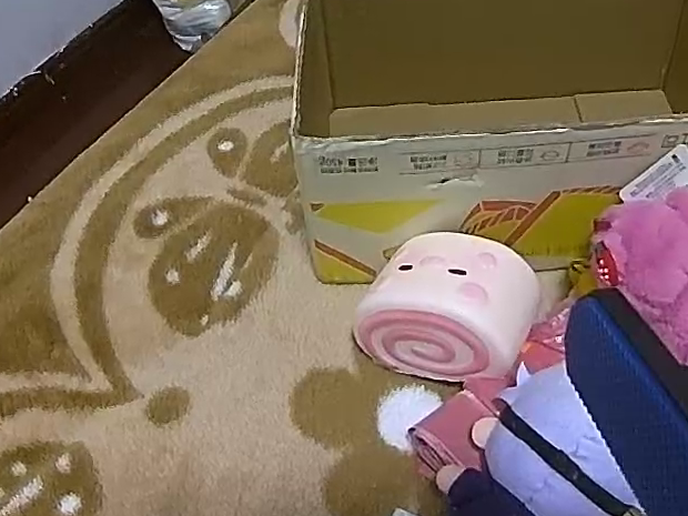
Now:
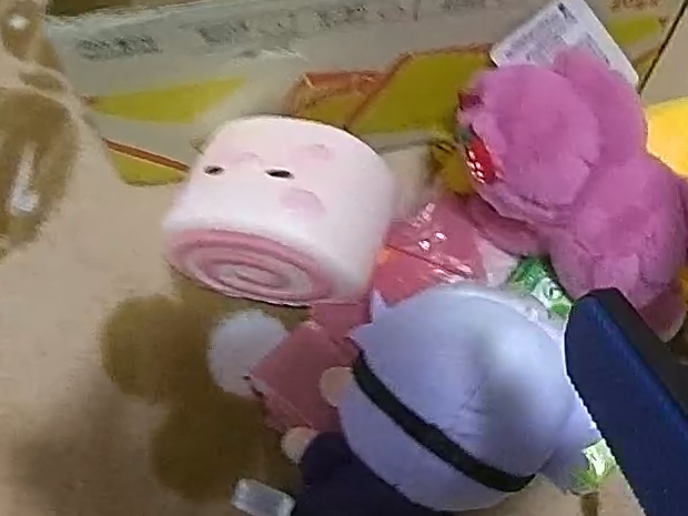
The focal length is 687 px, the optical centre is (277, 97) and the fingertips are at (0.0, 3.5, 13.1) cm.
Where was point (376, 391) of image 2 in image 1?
[518, 426]
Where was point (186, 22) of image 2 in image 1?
[403, 150]
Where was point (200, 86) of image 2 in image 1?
[401, 203]
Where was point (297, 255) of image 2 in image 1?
[466, 332]
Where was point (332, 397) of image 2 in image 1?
[480, 441]
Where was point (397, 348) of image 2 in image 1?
[535, 397]
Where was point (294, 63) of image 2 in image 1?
[474, 191]
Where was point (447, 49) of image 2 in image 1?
[587, 189]
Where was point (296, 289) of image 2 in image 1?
[459, 363]
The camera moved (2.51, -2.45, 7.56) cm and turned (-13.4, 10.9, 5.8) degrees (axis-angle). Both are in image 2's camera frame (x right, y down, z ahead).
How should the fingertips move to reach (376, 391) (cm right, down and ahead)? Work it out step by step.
Match in image 1: (518, 426)
Lens distortion: too large to triangulate
Depth ≈ 17.4 cm
Right of the camera ≈ 2.7 cm
Down from the camera ≈ 8.0 cm
From the fingertips = (right, down, depth) - fingertips = (2.7, 8.0, 17.4) - (0.0, 3.5, 13.1) = (2.7, 4.5, 4.3) cm
Would closing now pinch that exact spot? no
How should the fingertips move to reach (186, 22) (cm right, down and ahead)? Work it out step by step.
Match in image 1: (403, 150)
Lens distortion: small
With the camera's turn undone = (403, 150) rotated by (13.4, -10.9, -5.8) degrees = (268, -18)
Disparity in x = 268 - 186 = 82 px
Pixels from centre = 268 - 277 = -9 px
Depth = (focal length * move right - pixels from centre * move ahead) / disparity = (687 * 2.51 - (-9) * 7.56) / 82 = (1724.37 - (-68.04)) / 82 = 1792.41 / 82 = 21.9 cm
Right of the camera = (x - centre x) * depth / focal length = (186 - 277) * 21.9 / 687 = -2.9 cm
Down from the camera = (y - centre y) * depth / focal length = (22 - 97) * 21.9 / 687 = -2.4 cm
From the fingertips = (right, down, depth) - fingertips = (-2.9, -2.4, 21.9) - (0.0, 3.5, 13.1) = (-2.9, -5.9, 8.8) cm
Would closing now pinch that exact spot? no
